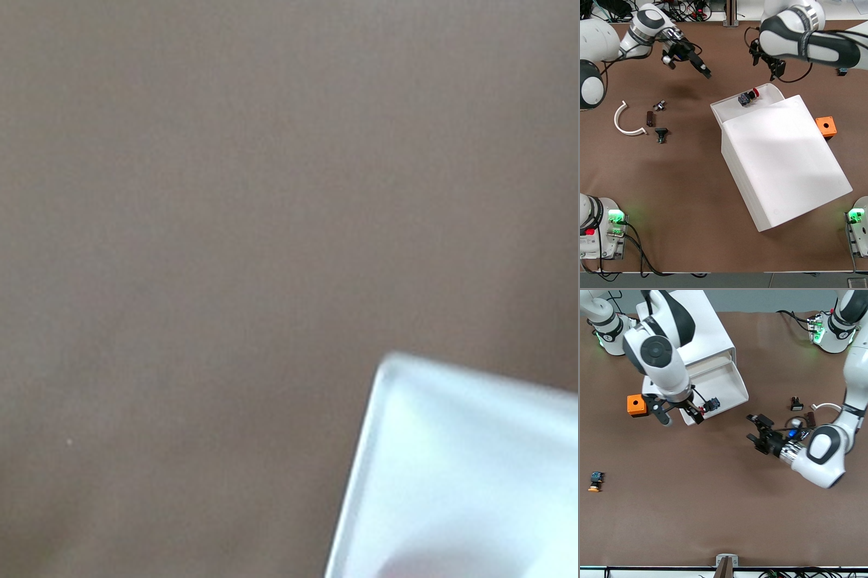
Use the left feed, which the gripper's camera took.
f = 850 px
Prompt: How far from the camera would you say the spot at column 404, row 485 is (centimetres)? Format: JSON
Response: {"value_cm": 23}

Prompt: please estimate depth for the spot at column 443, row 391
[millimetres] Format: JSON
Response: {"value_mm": 216}

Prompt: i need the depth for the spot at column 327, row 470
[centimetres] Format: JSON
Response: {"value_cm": 39}

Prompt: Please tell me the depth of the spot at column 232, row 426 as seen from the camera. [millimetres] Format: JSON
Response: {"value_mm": 390}

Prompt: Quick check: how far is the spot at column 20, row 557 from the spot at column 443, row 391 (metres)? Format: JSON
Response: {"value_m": 0.27}

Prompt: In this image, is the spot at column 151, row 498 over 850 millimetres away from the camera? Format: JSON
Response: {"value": false}

